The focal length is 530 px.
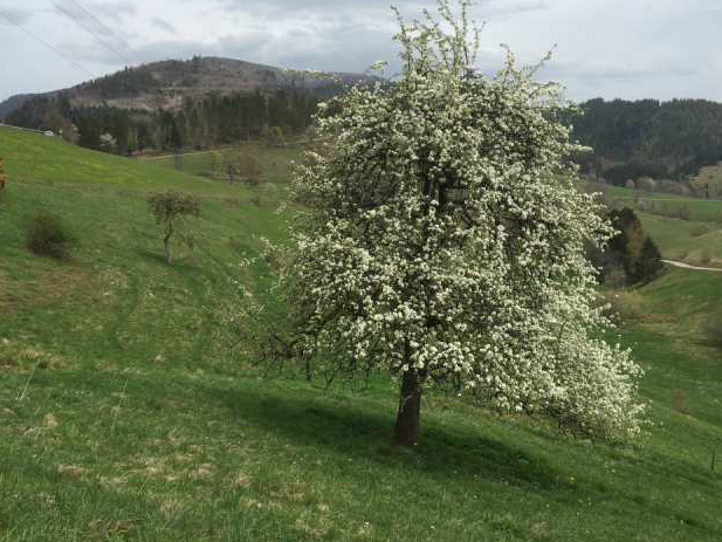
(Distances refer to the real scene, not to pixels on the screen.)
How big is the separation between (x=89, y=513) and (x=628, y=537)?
14.1m

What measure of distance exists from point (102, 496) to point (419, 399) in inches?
509

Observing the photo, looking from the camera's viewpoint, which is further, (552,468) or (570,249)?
(552,468)

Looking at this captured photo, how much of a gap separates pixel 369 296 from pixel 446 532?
6.46m

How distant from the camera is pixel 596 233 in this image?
1852 centimetres

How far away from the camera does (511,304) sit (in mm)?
16084

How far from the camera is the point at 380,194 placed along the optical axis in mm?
18780

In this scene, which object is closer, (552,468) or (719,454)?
(552,468)

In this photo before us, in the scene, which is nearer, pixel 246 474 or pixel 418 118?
pixel 246 474

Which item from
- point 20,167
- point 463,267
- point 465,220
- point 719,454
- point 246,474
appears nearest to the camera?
point 246,474

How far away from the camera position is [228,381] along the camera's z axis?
26.2 m

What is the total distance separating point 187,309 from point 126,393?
868 inches

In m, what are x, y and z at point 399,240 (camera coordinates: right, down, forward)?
(1.22, -0.97, 16.53)

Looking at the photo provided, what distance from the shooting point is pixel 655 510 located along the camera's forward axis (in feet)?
63.6

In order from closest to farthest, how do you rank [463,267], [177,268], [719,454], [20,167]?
[463,267] < [719,454] < [177,268] < [20,167]

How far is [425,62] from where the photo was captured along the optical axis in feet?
60.2

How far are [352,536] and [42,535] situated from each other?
16.7 feet

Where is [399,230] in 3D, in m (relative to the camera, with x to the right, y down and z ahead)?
(1.21, -1.28, 16.32)

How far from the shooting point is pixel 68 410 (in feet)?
49.2

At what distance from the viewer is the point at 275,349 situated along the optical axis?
19315mm

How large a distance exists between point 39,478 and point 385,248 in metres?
10.8

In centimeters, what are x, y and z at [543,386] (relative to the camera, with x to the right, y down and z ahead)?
(539, 340, 1562)

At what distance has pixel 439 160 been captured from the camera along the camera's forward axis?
54.5ft
